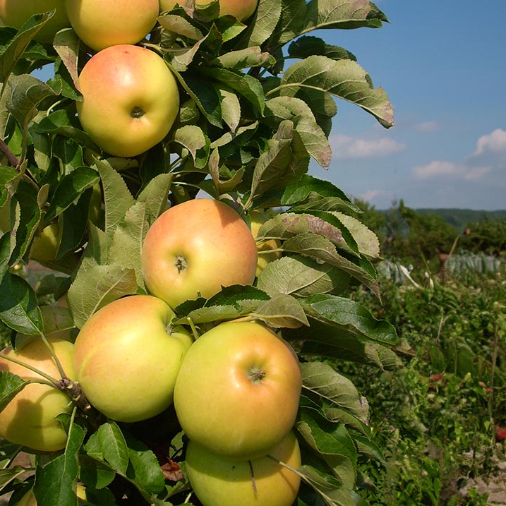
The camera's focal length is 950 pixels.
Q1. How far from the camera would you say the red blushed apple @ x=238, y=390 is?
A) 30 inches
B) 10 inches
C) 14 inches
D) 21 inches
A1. D

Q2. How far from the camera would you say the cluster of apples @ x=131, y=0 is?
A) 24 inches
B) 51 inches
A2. A

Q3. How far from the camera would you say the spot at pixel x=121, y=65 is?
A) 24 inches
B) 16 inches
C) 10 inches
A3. A

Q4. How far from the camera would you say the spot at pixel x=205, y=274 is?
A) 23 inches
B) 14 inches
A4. A

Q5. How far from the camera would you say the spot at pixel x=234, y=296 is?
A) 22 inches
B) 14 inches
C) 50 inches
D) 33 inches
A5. A

